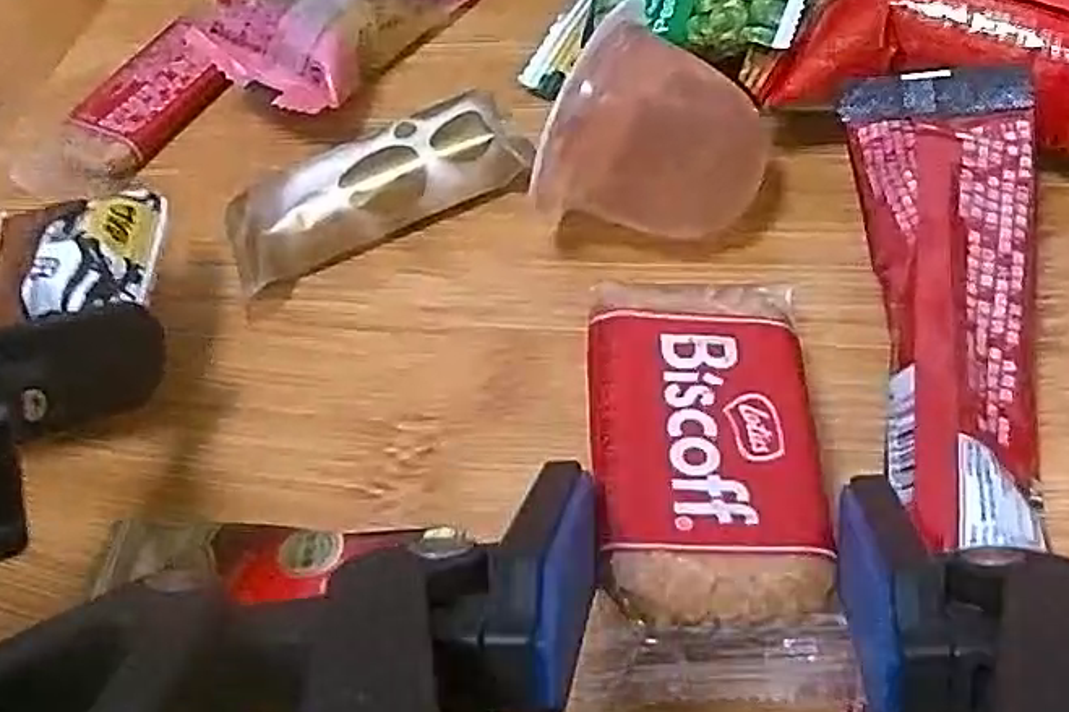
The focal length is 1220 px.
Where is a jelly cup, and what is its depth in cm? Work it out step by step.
Position in the image: (656, 141)
Edge pixels: (559, 96), (757, 194)
Span in pixels = sqrt((757 - 559)^2 + (194 - 96)^2) = 221 px
Physical span ≈ 4.2 cm
Depth = focal length * physical span / span in pixels = 1220 * 4.2 / 221 = 23.2 cm
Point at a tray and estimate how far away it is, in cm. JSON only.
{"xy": [412, 383], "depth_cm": 22.3}
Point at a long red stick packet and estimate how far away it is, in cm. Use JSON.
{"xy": [944, 177], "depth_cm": 20.6}
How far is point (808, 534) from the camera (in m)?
0.14
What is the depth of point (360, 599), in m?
0.09
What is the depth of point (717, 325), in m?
0.18
